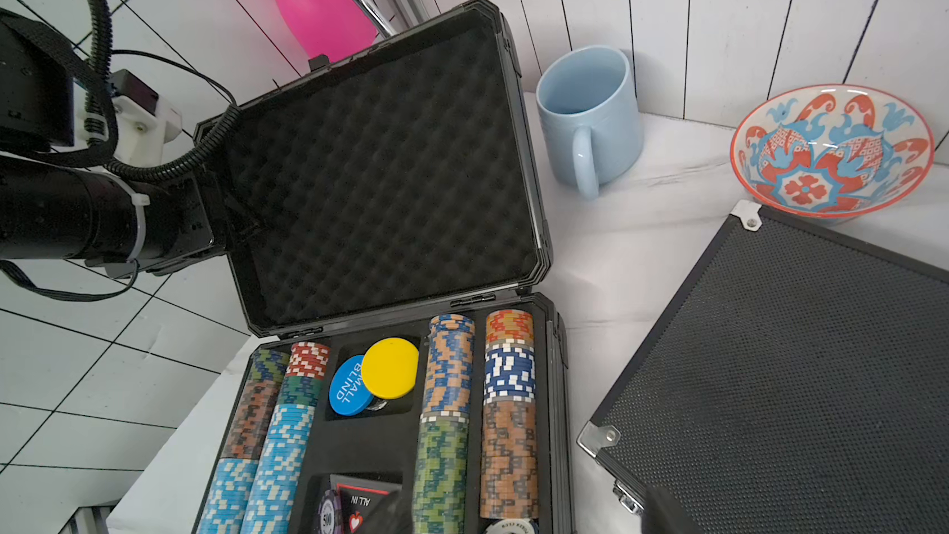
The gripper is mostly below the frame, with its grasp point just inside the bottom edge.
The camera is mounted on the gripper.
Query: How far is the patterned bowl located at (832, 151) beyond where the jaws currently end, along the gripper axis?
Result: roughly 27.2 cm
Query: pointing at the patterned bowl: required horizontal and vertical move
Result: right 25.3 cm, then up 4.6 cm
